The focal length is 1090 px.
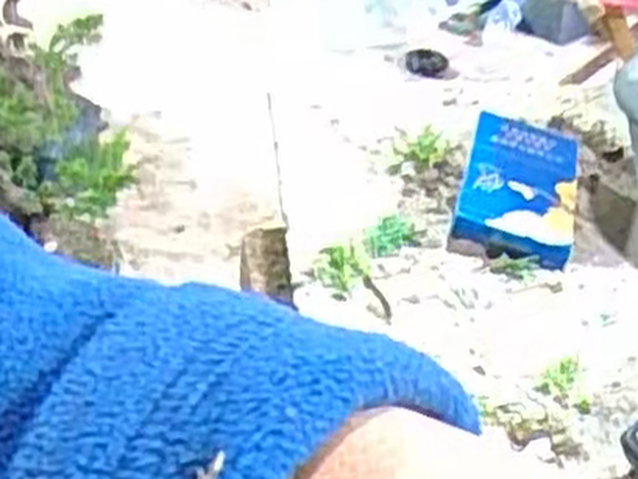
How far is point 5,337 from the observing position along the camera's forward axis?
0.18m

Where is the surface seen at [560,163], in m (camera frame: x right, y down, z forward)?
(0.122, -0.038, 0.550)

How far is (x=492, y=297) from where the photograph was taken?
0.48 metres

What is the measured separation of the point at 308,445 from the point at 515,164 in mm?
403

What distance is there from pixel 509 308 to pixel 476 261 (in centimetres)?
3.3

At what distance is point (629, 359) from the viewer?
1.473 feet

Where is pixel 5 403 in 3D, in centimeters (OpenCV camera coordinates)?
(-4.8, 2.5, 16.9)

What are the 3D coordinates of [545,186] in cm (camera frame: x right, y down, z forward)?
(11.0, -2.6, 52.9)

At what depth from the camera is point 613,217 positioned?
54.4cm

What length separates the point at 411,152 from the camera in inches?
22.22

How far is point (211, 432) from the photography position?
14.8 cm

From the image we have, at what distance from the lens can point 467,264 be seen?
1.647 ft

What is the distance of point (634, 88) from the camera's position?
1.627 ft

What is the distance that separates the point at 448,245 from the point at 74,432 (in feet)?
1.19

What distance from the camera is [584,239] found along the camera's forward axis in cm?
52.2

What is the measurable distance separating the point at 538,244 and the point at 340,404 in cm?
35.5

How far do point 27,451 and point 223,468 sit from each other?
3.3 cm
